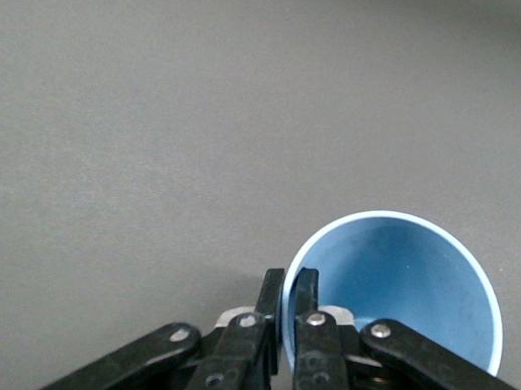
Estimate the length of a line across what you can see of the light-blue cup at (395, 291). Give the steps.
True size ≈ 8.0 cm
Endpoints: (284, 288), (494, 294)
Apparent size = sqrt((494 - 284)^2 + (294 - 288)^2) = 210 px
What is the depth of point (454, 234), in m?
0.27
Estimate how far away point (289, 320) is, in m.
0.14
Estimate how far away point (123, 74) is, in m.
0.28
